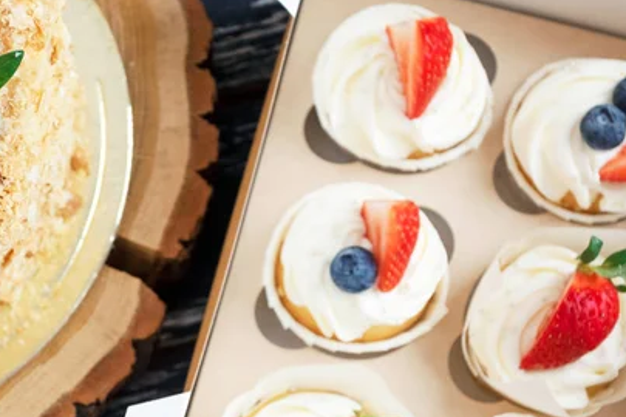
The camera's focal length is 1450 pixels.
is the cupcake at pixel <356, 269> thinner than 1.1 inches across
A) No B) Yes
A)
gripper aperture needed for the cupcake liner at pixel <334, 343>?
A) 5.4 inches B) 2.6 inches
B)
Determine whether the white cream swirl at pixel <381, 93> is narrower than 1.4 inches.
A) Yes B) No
B)
